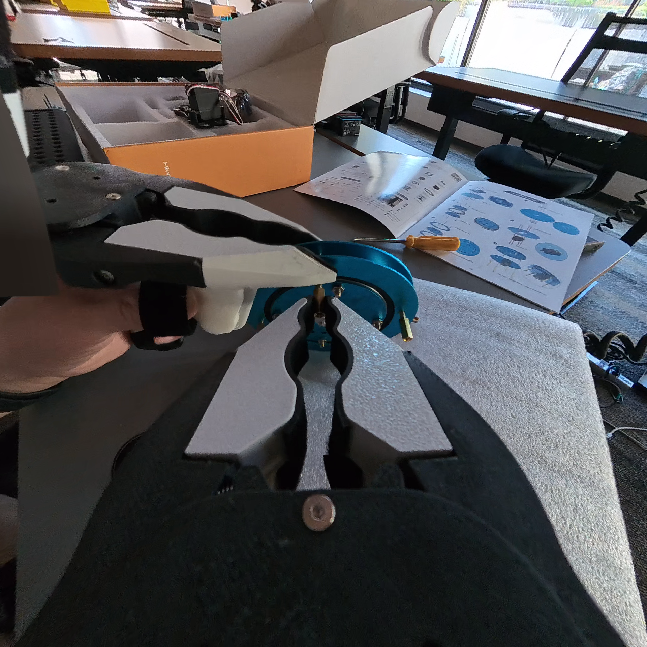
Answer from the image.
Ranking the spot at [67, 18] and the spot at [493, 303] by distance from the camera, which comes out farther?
the spot at [67, 18]
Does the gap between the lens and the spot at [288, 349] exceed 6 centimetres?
yep
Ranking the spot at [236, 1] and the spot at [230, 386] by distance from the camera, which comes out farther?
the spot at [236, 1]
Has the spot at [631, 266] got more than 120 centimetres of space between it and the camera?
yep
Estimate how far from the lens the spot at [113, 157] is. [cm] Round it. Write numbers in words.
thirty centimetres
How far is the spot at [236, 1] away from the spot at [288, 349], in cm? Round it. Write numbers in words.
six hundred thirty-two centimetres
